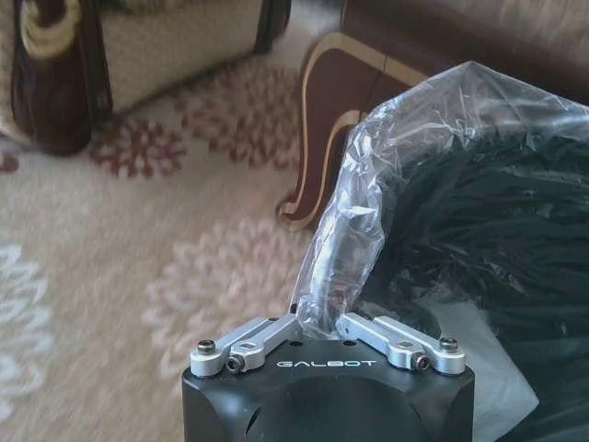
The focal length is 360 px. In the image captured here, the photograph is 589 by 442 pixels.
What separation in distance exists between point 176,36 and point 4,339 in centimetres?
71.6

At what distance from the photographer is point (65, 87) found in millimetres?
656

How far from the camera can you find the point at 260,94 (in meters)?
1.129

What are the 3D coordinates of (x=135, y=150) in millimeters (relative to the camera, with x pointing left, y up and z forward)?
(371, 175, 830)

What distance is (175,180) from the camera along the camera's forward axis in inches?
31.65

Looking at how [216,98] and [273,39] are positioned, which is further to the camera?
[273,39]

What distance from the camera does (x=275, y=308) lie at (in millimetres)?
664

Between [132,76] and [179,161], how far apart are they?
0.695 feet

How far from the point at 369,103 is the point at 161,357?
50.3cm

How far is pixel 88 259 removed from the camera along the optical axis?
24.79 inches

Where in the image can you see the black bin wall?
(515, 239)

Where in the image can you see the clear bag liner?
(368, 176)

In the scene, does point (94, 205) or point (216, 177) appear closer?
point (94, 205)

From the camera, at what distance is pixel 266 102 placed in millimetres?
1106

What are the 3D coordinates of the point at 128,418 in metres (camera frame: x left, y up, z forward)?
(0.232, -0.265, 0.496)

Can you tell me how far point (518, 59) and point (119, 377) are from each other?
0.666 metres

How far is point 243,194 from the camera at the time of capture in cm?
83.0

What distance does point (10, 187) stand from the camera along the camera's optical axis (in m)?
0.681

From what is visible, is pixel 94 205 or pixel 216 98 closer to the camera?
pixel 94 205
